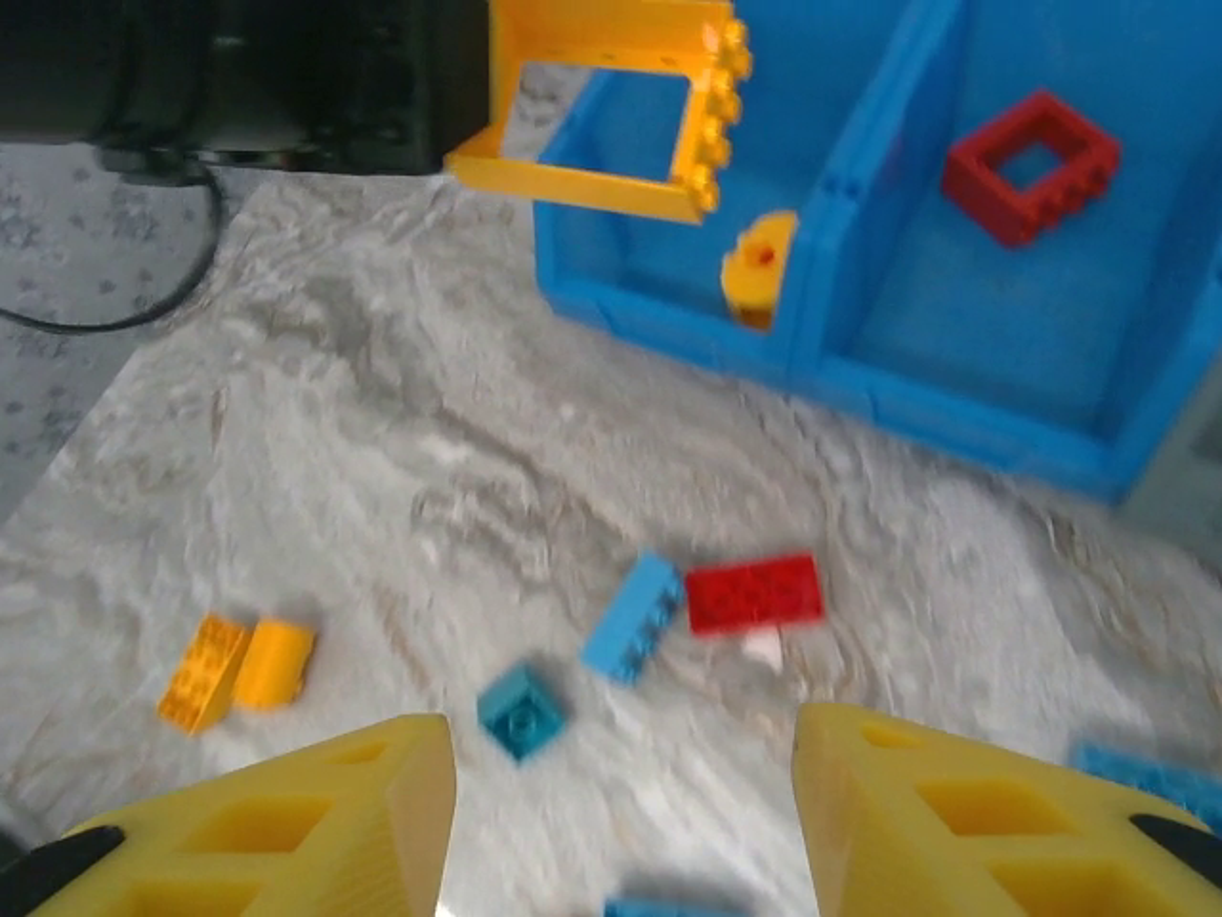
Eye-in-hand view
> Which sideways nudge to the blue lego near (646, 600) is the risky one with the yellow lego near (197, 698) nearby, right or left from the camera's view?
Left
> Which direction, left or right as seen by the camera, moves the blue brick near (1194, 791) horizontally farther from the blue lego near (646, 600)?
Right
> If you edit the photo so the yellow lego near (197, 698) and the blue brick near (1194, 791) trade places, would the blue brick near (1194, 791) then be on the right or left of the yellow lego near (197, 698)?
Left
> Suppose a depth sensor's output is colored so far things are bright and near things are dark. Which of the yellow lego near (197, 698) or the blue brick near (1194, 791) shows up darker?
The blue brick
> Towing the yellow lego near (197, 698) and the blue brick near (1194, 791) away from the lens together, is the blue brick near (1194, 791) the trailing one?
Yes
